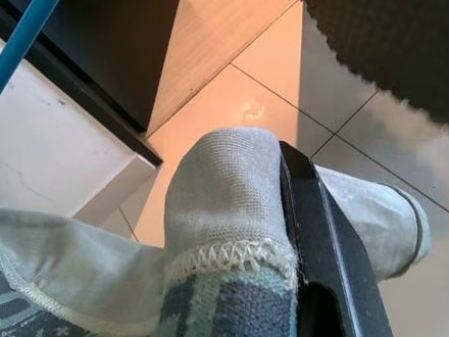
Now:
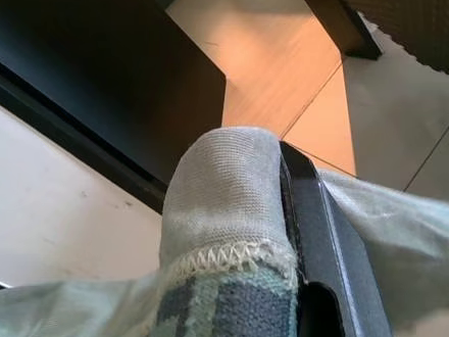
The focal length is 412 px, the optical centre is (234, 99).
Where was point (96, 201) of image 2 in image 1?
[24, 94]
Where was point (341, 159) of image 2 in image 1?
[285, 90]
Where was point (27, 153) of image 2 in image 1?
out of view
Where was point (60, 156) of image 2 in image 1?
out of view
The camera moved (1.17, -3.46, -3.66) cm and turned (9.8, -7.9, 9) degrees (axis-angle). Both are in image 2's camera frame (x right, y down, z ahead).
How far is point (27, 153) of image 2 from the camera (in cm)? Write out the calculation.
In image 1: out of view, so can't triangulate
Estimated depth ≈ 93.8 cm
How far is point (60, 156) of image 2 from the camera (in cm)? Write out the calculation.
In image 1: out of view, so can't triangulate
Estimated depth ≈ 97.2 cm
